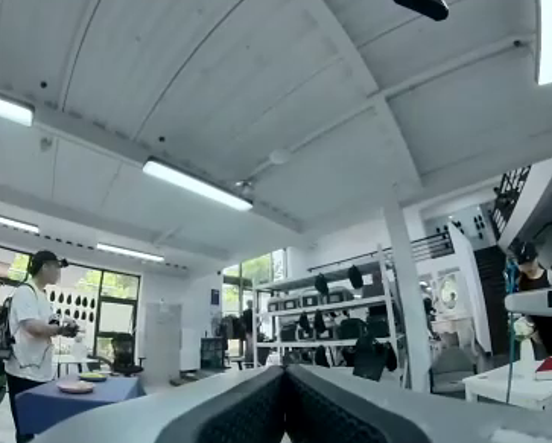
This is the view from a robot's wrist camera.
How far is the surface at (122, 180) away from the surface at (84, 334)? Answer: 11.8 ft
In this picture, how far from the camera is the surface at (473, 218)? Answer: 24.1 ft
I'd like the distance from the camera to the surface at (155, 55). Answer: 4.5 ft
Please determine how far apart the surface at (473, 218) and the surface at (310, 344) are. Answer: 29.6 ft
Measure the surface at (239, 169) to the surface at (155, 55), straight line. Answer: 4.7 ft
Which is farther away in this picture, the surface at (84, 334) or the surface at (122, 180)? Answer: the surface at (84, 334)
